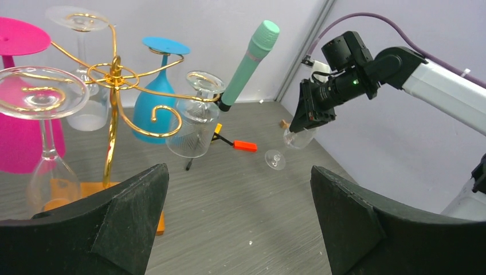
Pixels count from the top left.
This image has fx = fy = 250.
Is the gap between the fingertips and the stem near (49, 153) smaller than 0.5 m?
Yes.
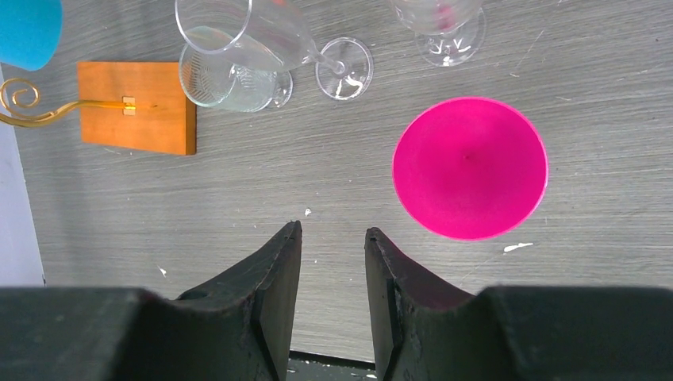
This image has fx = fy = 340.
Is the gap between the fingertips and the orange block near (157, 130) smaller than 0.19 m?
No.
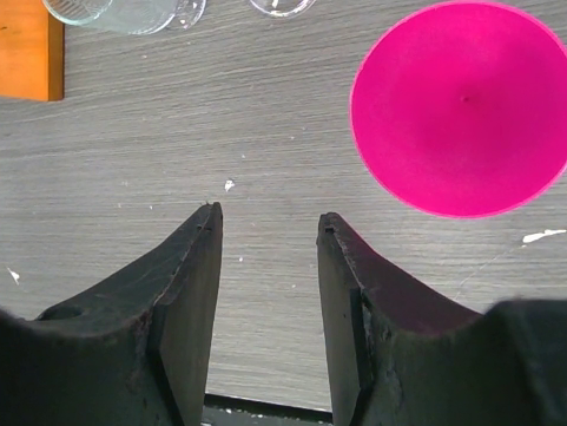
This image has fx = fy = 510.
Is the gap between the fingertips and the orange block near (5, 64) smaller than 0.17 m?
No.
